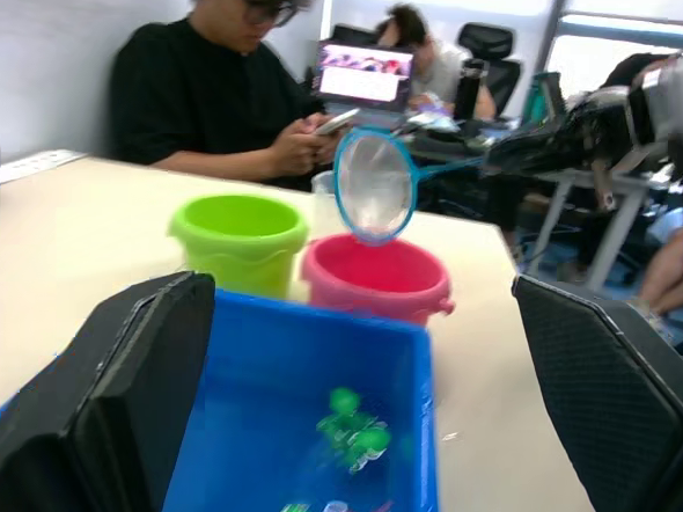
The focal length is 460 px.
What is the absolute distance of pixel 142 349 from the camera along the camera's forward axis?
63 mm

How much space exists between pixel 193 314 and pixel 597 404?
72mm

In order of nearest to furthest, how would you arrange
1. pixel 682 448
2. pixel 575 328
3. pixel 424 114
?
pixel 682 448
pixel 575 328
pixel 424 114

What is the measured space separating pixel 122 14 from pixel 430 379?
98.2 cm

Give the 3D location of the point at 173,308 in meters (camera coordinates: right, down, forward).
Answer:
(-0.027, 0.009, 0.074)

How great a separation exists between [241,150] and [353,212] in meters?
0.708

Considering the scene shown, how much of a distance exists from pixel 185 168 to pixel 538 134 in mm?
678

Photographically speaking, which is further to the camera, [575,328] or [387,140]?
[387,140]

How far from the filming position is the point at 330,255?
37.3cm

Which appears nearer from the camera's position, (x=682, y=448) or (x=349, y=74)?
(x=682, y=448)

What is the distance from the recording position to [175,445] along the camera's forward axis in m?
0.075

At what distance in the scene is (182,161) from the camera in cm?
86.4

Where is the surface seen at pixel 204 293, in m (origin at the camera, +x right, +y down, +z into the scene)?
(-0.029, 0.008, 0.094)

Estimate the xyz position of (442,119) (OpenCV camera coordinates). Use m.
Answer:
(0.291, -0.392, 1.307)

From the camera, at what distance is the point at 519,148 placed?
0.381m

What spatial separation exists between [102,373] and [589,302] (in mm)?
74

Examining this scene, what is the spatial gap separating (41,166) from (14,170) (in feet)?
0.135

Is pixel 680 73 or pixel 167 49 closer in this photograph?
pixel 680 73

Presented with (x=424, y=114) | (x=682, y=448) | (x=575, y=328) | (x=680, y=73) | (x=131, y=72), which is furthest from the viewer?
(x=424, y=114)

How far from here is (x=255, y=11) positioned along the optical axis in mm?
903

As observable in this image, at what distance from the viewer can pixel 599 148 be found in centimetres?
35.5

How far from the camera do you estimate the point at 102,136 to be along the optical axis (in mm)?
904

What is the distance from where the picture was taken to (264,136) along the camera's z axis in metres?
1.054
